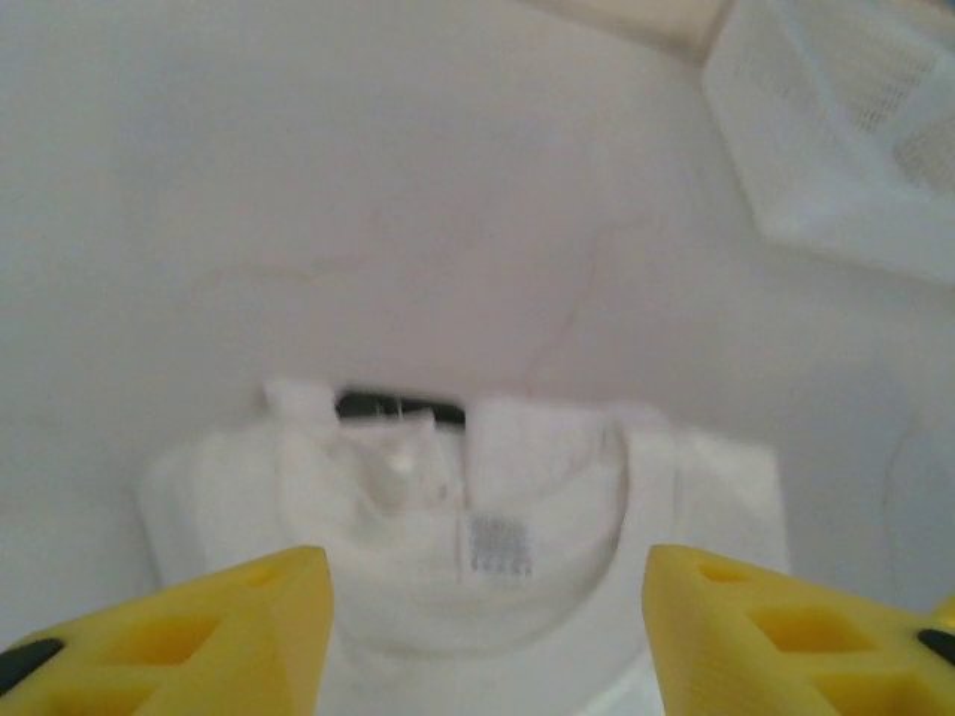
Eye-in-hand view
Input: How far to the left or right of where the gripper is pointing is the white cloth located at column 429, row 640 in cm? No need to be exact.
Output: 2 centimetres to the left
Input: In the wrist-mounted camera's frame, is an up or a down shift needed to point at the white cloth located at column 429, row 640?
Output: down
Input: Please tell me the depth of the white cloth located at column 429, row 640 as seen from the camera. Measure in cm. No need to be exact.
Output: about 19 centimetres
